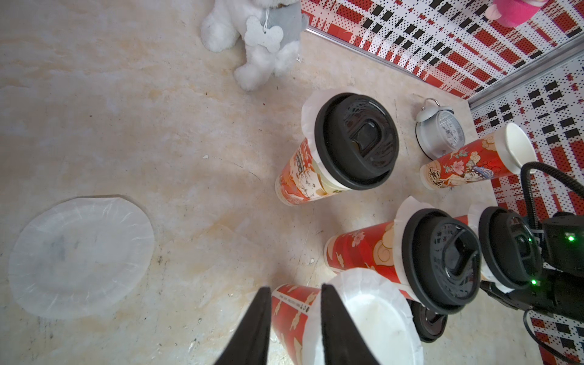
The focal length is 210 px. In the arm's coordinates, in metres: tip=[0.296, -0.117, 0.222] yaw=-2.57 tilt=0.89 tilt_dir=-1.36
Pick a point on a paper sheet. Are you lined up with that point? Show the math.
Paper sheet: at (81, 254)
Going straight down, the gripper lands at: (232, 271)
Offset right in the picture ≈ -0.162 m
Offset up in the picture ≈ 0.020 m
Picture right, in the arm's axes = (cos(yaw), sin(yaw)) = (cos(-2.57), sin(-2.57)) = (-0.841, -0.541)
Picture up, in the arm's axes = (-sin(yaw), cos(yaw)) = (0.541, -0.841)
Move = offset right · picture right + offset up · picture up = -0.162 · (-0.841, -0.541) + 0.020 · (0.541, -0.841) = (0.147, 0.071) m
Goal = tip + move = (0.296, -0.117) + (0.147, 0.071) = (0.443, -0.046) m
Distance to move = √(0.147² + 0.071²) = 0.163 m
Lined up (within 0.02 m)? 0.163 ≥ 0.02, so no
